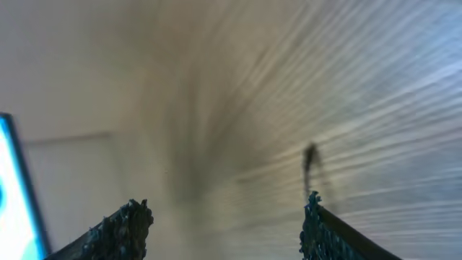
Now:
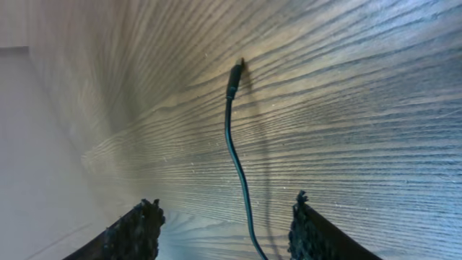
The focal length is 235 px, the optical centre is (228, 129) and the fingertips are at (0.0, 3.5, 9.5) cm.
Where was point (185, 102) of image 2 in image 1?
[263, 173]
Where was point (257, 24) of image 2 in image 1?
[322, 120]
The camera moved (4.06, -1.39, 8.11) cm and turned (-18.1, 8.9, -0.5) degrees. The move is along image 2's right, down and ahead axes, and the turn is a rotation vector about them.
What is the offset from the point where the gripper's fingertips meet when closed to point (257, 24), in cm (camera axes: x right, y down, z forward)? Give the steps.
In image 1: (322, 120)
Lens distortion: small
Corrected for the turn = (322, 120) rotated by (18.1, -8.9, 0.5) degrees = (286, 45)
Disparity in x = 286 − 257 = 29 px
Pixels from centre = 286 − 228 = 58 px
Depth = (focal length × move right − pixels from centre × move ahead) ÷ disparity = (235 × 4.06 − 58 × 8.11) ÷ 29 = (954.1 − 470.38) ÷ 29 = 483.72 ÷ 29 = 16.7 cm
Right of the camera = (x − centre x) × depth ÷ focal length = (257 − 228) × 16.7 ÷ 235 = 2.1 cm
Down from the camera = (y − centre y) × depth ÷ focal length = (24 − 129) × 16.7 ÷ 235 = -7.5 cm
From the fingertips = (right, down, depth) − fingertips = (2.1, -7.5, 16.7) − (0.0, 3.5, 9.5) = (2.1, -11.0, 7.2) cm
Would closing now pinch that exact spot? no
